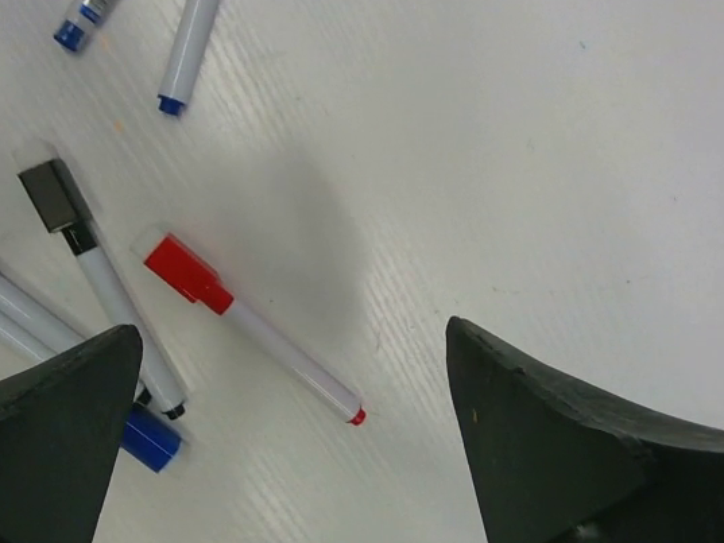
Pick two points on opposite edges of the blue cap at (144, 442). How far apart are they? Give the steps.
True size ≈ 1.5 cm
Endpoints: (135, 455), (161, 421)
Apparent size = √((161 - 135)² + (455 - 421)²) = 43 px
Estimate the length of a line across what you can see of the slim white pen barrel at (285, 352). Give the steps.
True size ≈ 6.7 cm
Endpoints: (231, 306), (357, 413)
Apparent size = √((357 - 231)² + (413 - 306)²) = 165 px
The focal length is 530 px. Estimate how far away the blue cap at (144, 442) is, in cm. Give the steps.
Depth = focal length × true size / apparent size = 530 × 1.5 / 43 = 18.5 cm
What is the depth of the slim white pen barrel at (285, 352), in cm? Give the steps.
Depth = focal length × true size / apparent size = 530 × 6.7 / 165 = 21.5 cm
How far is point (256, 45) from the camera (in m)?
0.189
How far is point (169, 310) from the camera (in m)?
0.202
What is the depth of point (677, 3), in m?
0.200
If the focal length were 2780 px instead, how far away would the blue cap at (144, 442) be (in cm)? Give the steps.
Depth = focal length × true size / apparent size = 2780 × 1.5 / 43 = 97.0 cm
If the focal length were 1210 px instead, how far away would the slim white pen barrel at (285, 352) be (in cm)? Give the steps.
Depth = focal length × true size / apparent size = 1210 × 6.7 / 165 = 49.1 cm
